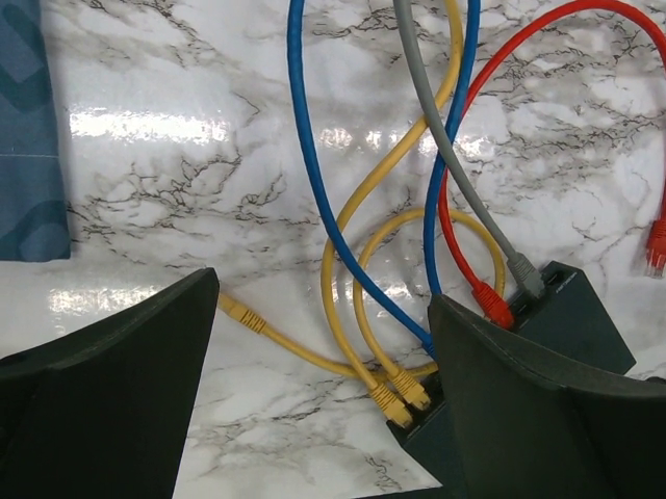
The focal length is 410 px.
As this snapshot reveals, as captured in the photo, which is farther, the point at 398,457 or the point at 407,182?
the point at 398,457

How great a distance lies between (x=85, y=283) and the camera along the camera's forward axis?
0.212 m

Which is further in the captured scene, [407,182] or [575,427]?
[407,182]

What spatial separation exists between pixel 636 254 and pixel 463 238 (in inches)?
5.85

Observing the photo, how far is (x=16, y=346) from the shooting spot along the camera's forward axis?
209 mm

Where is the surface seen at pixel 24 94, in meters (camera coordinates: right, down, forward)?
(-0.138, -0.071, 0.179)

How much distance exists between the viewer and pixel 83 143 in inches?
7.85

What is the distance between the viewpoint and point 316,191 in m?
0.187

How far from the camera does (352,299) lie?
0.826 feet

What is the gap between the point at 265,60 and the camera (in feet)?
0.700

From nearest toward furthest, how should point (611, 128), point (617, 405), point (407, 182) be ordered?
point (617, 405) → point (407, 182) → point (611, 128)

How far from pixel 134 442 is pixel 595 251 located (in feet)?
1.024

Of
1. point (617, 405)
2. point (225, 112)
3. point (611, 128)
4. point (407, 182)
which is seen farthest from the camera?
point (611, 128)

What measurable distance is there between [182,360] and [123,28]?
171mm

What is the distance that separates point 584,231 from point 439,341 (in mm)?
212

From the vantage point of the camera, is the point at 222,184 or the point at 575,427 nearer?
the point at 575,427

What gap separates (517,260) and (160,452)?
218 mm

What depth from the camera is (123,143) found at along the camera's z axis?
8.03 inches

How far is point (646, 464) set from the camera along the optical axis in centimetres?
5.0

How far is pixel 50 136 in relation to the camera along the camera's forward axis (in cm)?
18.6

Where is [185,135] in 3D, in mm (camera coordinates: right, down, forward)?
(-78, -62, 211)

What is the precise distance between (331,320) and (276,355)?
1.69 inches

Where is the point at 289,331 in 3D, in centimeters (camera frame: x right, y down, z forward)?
(-2.8, 4.6, 24.6)
